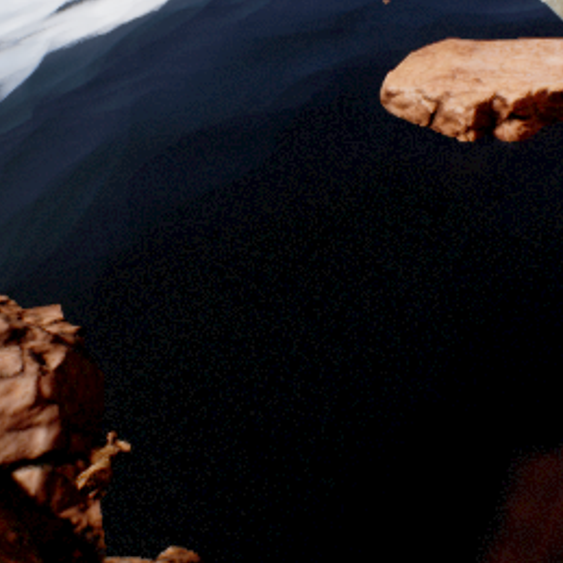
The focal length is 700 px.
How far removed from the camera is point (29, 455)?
1004 cm

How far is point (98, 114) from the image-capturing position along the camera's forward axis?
18.6 metres

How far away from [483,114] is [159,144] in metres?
7.62

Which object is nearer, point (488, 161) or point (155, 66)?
point (488, 161)

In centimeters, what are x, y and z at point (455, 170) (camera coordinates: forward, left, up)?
(1317, -331, 220)

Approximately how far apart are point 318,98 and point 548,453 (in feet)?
33.0

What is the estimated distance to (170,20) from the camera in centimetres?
2252

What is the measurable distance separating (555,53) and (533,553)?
10814 mm

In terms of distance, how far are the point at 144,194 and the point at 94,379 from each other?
511 centimetres

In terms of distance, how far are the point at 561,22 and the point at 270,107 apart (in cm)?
738

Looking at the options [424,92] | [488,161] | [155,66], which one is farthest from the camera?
[155,66]

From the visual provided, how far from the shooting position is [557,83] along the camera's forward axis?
13.2m

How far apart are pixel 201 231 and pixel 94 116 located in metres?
7.02

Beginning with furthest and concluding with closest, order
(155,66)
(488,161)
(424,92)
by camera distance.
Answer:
1. (155,66)
2. (424,92)
3. (488,161)

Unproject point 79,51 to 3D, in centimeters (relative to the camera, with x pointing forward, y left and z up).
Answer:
(2243, 689, 790)

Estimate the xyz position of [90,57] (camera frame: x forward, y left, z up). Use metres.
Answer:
(21.77, 6.31, 7.44)

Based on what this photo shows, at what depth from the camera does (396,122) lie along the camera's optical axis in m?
14.8

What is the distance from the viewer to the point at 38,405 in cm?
1037

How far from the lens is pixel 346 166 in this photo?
46.3 feet

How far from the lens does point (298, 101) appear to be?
16492 mm

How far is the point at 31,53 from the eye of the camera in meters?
23.4

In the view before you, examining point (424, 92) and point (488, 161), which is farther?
point (424, 92)
